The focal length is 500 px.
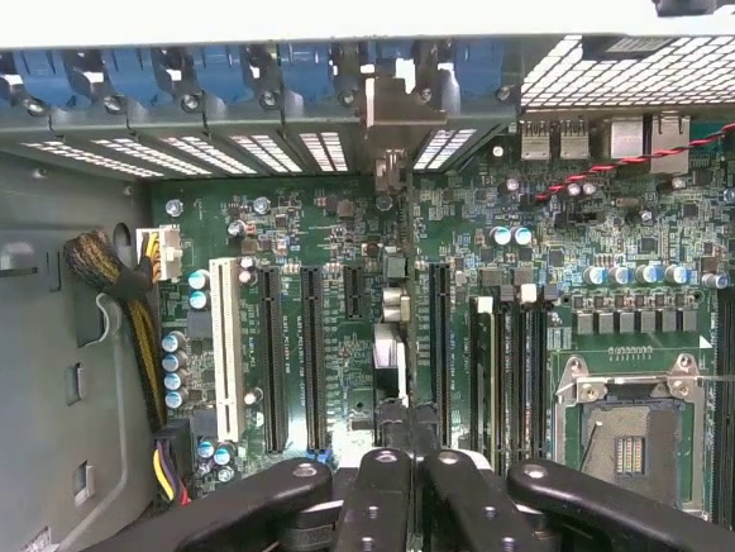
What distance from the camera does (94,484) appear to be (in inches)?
7.75

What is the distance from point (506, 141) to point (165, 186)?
162mm

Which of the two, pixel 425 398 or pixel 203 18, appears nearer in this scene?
pixel 203 18

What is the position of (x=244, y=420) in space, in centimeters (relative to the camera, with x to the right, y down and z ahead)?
(-5.9, 7.0, 24.3)

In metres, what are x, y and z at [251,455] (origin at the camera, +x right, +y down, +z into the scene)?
(-0.057, 0.088, 0.247)

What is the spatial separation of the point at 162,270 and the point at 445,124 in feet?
0.47

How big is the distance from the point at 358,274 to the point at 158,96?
0.13 meters

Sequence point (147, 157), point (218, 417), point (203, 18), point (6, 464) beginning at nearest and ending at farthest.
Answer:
point (203, 18) < point (6, 464) < point (147, 157) < point (218, 417)

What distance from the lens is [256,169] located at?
211mm

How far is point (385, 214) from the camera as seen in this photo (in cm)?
23.9

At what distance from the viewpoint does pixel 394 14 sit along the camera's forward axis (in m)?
0.09

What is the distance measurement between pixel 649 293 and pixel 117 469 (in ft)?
0.85

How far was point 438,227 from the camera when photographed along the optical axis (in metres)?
0.24

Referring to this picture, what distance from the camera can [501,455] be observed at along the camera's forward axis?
0.804ft

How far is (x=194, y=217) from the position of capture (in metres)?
0.24

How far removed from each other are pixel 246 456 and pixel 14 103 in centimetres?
18.2

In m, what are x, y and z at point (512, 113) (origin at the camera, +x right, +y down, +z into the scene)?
(0.038, -0.043, 0.129)

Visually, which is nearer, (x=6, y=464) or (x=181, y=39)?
(x=181, y=39)

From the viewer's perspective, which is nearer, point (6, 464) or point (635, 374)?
point (6, 464)

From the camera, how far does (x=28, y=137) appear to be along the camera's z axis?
0.14 meters

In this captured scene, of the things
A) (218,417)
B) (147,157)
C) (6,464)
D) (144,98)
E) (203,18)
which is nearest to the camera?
(203,18)

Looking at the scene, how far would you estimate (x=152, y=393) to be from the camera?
0.782 feet

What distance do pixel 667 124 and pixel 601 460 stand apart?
16.2cm
